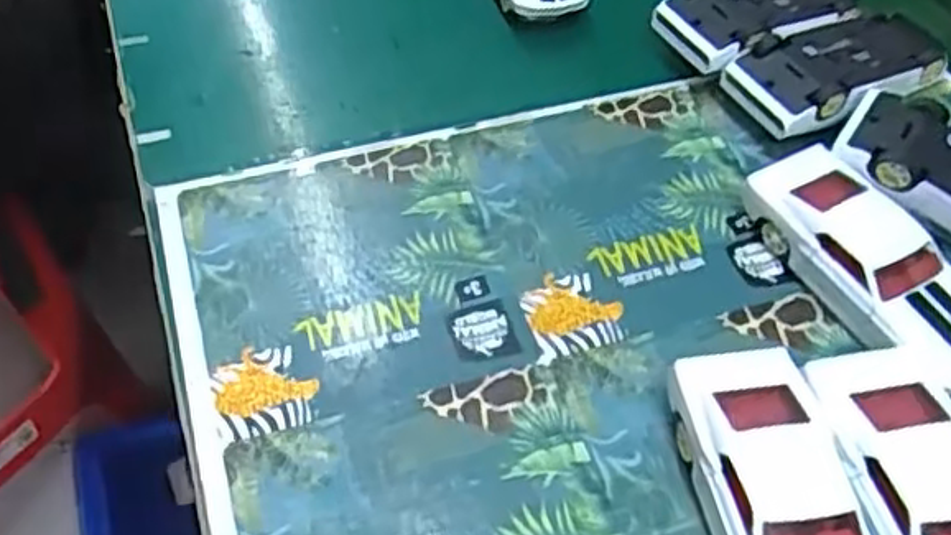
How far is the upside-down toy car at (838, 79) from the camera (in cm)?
51.9
